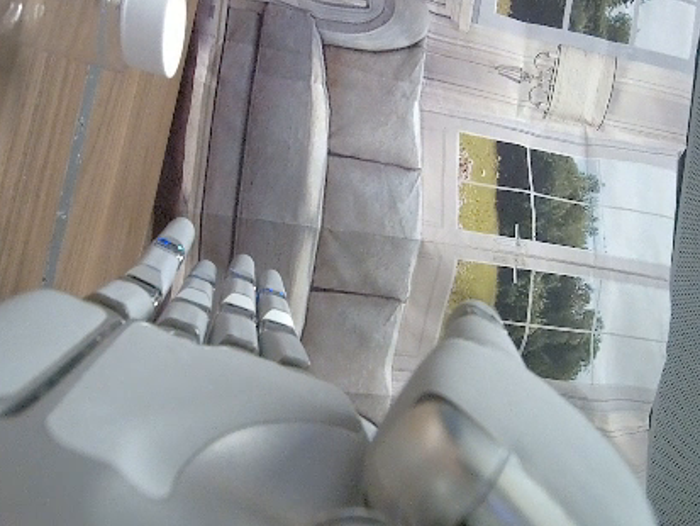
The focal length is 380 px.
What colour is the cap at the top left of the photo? White
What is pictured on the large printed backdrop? It shows a room with a sofa, a wall lamp and windows looking out on trees.
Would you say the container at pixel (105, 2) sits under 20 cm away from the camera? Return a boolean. true
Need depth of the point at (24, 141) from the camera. 18.7 cm
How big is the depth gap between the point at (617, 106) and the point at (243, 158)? 18.5 cm
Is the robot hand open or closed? The hand is open, with its fingers and thumb spread apart.
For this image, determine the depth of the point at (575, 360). 64.1 cm
